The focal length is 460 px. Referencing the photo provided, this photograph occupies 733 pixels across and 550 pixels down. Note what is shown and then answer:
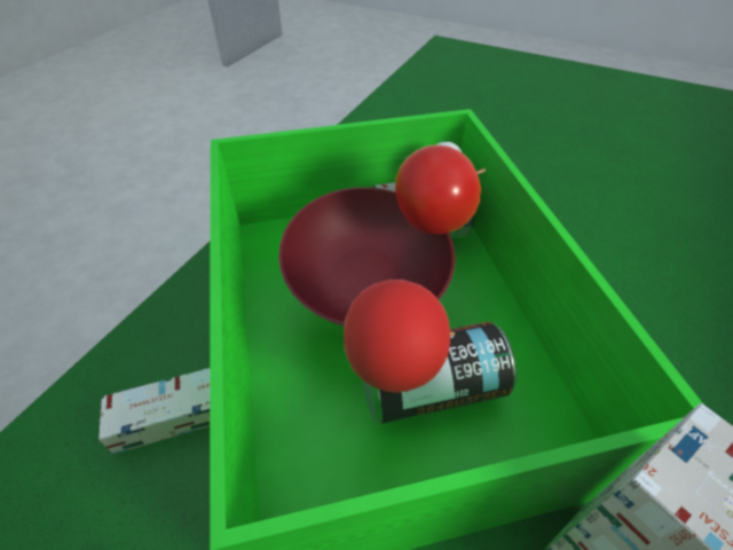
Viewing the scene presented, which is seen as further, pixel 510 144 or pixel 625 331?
pixel 510 144

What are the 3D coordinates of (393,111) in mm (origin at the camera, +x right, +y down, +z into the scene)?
(46, -279, 782)

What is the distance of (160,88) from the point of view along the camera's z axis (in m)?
2.294

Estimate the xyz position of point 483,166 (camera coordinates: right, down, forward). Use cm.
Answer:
(13.2, -12.2, 51.6)

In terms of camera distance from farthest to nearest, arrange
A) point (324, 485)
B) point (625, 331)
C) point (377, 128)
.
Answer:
point (377, 128)
point (324, 485)
point (625, 331)

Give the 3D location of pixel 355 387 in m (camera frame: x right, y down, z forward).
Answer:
(-0.010, 0.104, 0.424)

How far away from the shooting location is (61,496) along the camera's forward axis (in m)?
0.362

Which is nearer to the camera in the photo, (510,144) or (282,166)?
(282,166)

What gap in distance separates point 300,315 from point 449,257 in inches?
6.51

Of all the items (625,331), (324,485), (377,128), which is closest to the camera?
(625,331)

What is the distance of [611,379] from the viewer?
358 mm

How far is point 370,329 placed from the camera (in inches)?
11.84

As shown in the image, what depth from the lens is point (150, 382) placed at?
431 mm

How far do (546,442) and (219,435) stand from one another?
0.271 m

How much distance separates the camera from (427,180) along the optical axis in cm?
39.0

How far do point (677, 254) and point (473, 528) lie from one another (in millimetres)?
417

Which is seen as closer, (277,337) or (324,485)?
(324,485)

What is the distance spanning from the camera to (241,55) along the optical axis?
2.522 metres

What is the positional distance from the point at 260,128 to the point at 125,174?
588mm

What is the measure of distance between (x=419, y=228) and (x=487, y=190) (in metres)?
0.139

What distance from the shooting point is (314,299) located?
17.13 inches

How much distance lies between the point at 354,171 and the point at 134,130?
1.851 meters

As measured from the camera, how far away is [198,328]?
0.474m
